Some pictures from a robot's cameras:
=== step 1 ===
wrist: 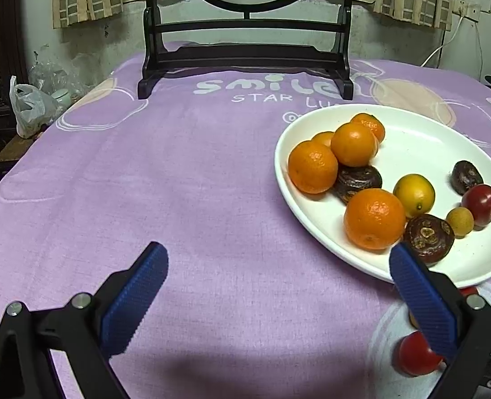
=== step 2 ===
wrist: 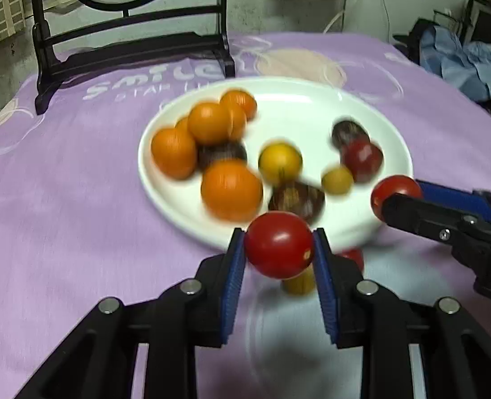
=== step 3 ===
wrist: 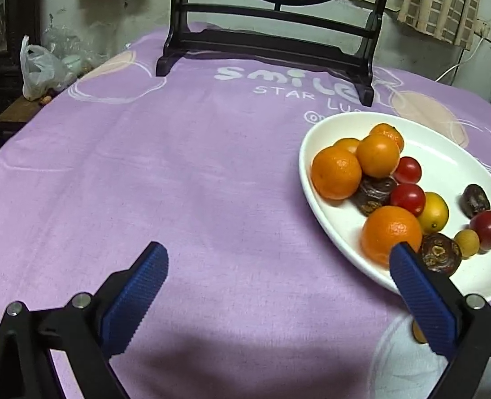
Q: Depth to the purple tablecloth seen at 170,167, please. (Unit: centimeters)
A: 24.8 centimetres.
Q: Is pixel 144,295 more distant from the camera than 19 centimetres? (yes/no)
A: No.
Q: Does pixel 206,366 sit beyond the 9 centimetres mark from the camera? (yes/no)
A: Yes.
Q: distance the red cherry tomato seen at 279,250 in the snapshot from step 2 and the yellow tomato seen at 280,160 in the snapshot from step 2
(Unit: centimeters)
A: 12.0 centimetres.
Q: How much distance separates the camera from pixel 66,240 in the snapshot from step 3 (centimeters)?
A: 18.1 centimetres.
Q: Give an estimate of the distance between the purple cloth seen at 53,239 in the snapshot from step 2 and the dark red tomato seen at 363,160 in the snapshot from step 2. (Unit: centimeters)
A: 27.8 centimetres.
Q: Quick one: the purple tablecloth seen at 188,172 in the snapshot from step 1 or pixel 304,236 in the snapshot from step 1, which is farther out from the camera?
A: The purple tablecloth seen at 188,172 in the snapshot from step 1.
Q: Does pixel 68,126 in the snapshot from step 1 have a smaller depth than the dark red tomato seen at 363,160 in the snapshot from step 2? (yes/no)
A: No.
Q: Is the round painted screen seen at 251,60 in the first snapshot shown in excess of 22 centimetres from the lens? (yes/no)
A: Yes.
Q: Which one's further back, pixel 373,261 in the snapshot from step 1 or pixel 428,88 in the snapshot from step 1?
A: Pixel 428,88 in the snapshot from step 1.
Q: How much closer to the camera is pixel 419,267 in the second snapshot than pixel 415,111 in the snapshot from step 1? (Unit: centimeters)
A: 17.6 centimetres.
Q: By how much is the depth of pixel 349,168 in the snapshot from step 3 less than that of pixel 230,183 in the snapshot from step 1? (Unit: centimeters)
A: 5.4 centimetres.
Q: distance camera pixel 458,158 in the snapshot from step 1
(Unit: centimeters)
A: 25.5 centimetres.
